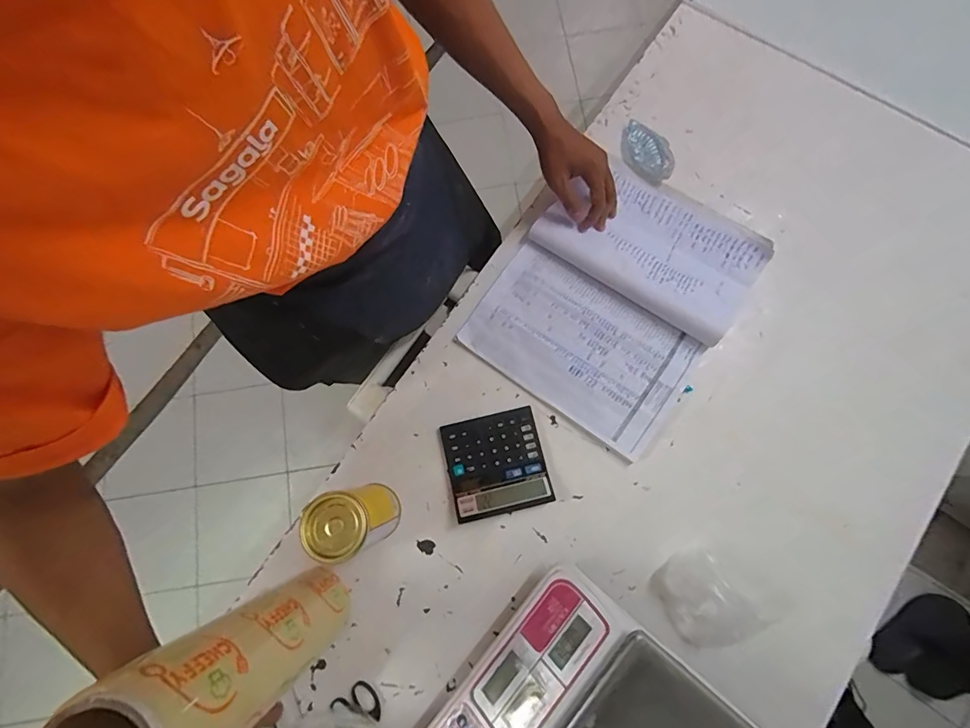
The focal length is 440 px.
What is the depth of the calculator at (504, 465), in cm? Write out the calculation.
Endpoints: (447, 475), (543, 453)
True size ≈ 13.0 cm
Apparent size = √((543 − 447)² + (475 − 453)²) = 98 px
Distance from the camera = focal length × true size / apparent size = 440 × 13.0 / 98 = 58.4 cm
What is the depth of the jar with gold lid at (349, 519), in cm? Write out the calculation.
Endpoints: (301, 546), (394, 491)
True size ≈ 12.7 cm
Apparent size = √((394 − 301)² + (546 − 491)²) = 108 px
Distance from the camera = focal length × true size / apparent size = 440 × 12.7 / 108 = 51.7 cm
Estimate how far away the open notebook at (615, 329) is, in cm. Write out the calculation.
Endpoints: (686, 196), (543, 402)
True size ≈ 35.0 cm
Apparent size = √((686 − 543)² + (402 − 196)²) = 251 px
Distance from the camera = focal length × true size / apparent size = 440 × 35.0 / 251 = 61.4 cm
